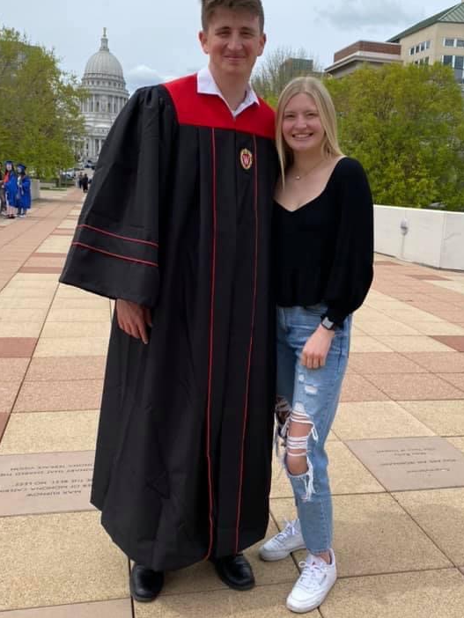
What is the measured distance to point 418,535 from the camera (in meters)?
3.03

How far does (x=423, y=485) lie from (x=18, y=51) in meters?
34.3

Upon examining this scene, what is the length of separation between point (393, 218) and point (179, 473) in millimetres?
12476

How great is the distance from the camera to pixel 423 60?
52998 millimetres

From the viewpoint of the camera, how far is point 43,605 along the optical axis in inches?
97.7

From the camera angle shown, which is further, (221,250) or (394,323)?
(394,323)

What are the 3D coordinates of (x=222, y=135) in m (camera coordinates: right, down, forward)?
(-0.04, -0.63, 2.32)

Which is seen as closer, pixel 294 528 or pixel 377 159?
pixel 294 528

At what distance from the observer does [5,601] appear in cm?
249

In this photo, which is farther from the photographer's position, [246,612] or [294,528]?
[294,528]

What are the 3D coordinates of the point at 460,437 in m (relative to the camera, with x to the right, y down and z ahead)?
(1.50, 0.85, 4.21)

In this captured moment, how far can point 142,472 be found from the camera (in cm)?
239

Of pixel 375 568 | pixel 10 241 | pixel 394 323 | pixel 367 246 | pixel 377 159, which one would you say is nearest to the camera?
pixel 367 246

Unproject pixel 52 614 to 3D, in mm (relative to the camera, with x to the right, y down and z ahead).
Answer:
(-653, 1114, 2427)

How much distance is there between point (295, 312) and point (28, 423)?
247cm

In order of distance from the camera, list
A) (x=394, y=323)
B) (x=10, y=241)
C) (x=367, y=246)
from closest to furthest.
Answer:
1. (x=367, y=246)
2. (x=394, y=323)
3. (x=10, y=241)

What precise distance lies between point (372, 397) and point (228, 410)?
9.24 feet

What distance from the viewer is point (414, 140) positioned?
24.6 metres

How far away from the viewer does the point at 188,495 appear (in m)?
2.40

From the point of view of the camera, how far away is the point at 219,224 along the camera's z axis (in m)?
2.30

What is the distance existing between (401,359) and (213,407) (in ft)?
13.4

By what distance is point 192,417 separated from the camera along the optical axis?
7.77 ft

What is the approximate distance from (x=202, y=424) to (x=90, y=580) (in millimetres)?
850
